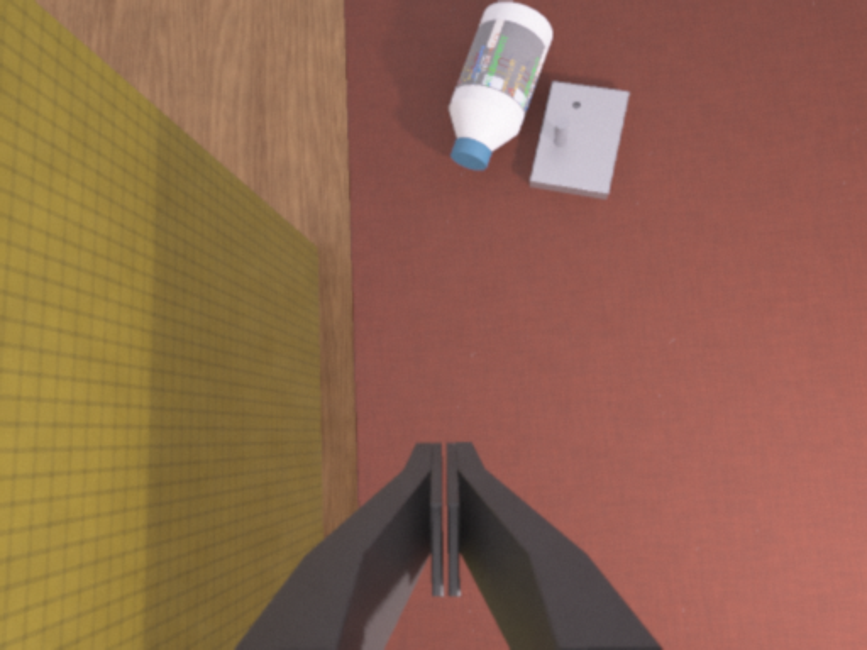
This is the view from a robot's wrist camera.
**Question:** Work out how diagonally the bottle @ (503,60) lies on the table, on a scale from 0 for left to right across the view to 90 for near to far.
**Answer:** approx. 70°

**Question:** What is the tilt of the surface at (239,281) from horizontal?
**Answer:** approx. 90°

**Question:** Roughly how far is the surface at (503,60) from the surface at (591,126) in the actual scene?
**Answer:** approx. 8.9cm

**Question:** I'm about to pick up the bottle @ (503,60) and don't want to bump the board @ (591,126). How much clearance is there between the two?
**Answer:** approx. 1.4cm

